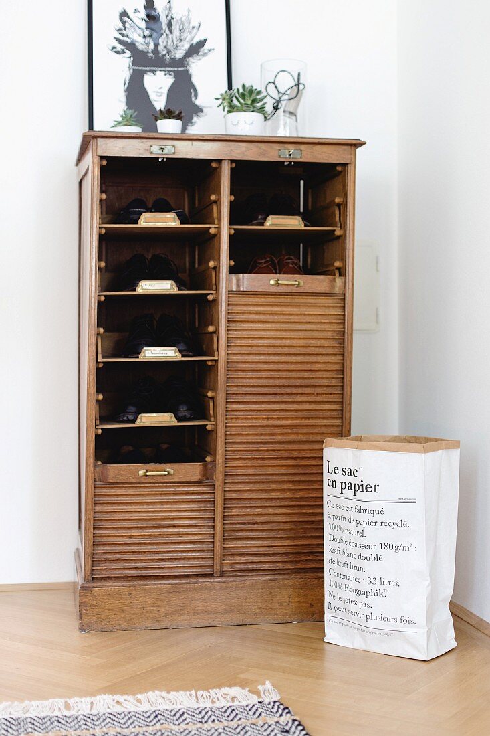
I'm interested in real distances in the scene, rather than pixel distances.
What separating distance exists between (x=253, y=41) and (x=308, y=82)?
31cm

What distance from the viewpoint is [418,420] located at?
11.9 feet

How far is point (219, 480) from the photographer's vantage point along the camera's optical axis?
307 cm

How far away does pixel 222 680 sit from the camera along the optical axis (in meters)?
2.53

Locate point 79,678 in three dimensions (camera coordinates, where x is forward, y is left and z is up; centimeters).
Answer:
(255, 52, -97)

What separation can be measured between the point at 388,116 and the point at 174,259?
4.08 feet

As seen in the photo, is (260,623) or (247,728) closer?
(247,728)

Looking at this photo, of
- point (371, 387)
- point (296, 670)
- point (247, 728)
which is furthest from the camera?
point (371, 387)

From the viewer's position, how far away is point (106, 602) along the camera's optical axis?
300cm

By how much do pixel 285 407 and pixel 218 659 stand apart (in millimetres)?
949

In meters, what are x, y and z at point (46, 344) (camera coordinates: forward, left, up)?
(3.56, 0.87, 0.10)

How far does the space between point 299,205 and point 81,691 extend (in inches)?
86.0

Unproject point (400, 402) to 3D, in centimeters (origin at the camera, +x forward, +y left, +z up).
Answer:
(383, -73, -16)

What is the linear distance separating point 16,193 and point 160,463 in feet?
4.45

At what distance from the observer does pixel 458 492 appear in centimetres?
295

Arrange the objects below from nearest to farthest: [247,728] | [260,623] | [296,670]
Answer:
[247,728] < [296,670] < [260,623]

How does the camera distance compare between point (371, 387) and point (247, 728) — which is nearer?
point (247, 728)

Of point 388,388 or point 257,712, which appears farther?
point 388,388

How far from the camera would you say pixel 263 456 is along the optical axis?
3.12 metres

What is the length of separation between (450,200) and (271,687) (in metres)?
1.98

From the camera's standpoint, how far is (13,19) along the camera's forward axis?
11.5 ft

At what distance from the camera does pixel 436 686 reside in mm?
2496

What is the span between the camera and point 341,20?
3771 mm
